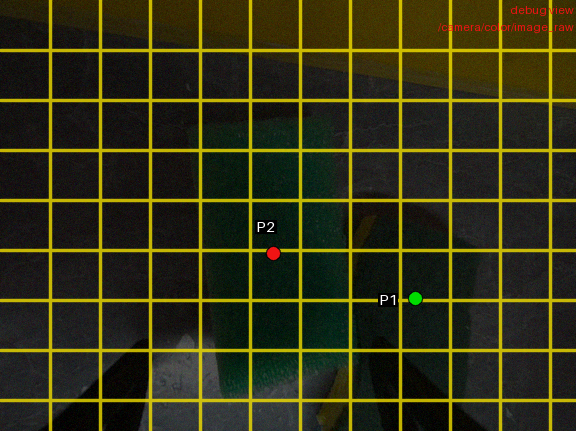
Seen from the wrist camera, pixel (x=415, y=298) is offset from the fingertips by 8 cm to the right.
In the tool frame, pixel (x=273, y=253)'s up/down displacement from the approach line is 2 cm up.
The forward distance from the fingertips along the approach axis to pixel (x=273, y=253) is 3 cm.
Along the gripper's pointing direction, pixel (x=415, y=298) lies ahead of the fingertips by 3 cm.
